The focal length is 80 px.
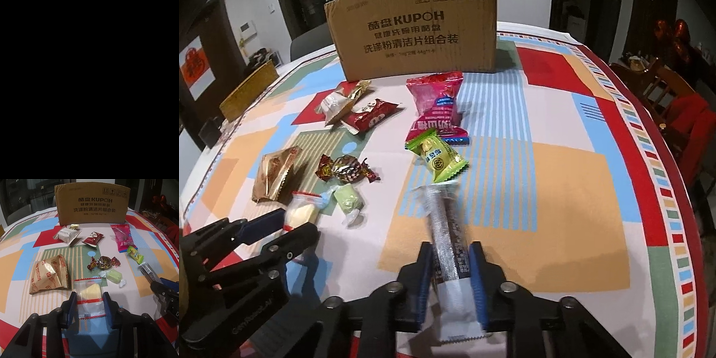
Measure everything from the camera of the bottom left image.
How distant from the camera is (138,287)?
133 mm

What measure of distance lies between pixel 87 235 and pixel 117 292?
0.552ft

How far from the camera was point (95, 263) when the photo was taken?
149 millimetres

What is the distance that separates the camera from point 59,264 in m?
0.130

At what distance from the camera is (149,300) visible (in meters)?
0.116

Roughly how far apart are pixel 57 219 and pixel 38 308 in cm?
36.1

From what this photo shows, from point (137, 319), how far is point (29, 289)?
0.159 meters

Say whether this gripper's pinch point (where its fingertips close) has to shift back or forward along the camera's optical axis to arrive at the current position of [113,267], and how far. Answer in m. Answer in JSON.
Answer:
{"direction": "forward", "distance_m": 0.031}

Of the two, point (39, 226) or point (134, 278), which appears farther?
point (39, 226)

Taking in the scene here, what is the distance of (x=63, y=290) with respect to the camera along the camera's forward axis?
13.1cm

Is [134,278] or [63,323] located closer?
[63,323]

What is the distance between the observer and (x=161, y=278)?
12.6 centimetres

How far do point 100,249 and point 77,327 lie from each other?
159 millimetres

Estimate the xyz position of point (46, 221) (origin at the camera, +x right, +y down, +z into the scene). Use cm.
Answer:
(-19.9, -21.8, 31.2)

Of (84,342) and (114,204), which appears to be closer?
(84,342)

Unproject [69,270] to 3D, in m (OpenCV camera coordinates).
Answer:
(-0.036, 0.003, 0.154)

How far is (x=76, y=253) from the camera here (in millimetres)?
180

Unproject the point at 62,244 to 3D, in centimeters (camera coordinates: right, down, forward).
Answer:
(-6.7, -6.2, 20.0)

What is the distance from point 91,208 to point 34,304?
0.938 feet

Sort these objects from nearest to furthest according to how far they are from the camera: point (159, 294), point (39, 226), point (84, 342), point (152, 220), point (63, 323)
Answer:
point (63, 323)
point (84, 342)
point (159, 294)
point (39, 226)
point (152, 220)

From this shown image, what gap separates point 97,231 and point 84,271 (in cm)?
15.0

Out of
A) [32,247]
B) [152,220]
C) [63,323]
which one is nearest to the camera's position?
[63,323]

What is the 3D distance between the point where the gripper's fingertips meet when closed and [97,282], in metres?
0.023

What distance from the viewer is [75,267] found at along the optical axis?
0.159 metres

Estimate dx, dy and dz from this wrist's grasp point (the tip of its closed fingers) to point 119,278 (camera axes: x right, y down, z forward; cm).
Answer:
(5.0, -2.5, 0.7)

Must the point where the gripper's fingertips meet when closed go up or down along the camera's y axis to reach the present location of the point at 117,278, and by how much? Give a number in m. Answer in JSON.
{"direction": "up", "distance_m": 0.025}

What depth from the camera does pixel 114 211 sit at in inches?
8.99
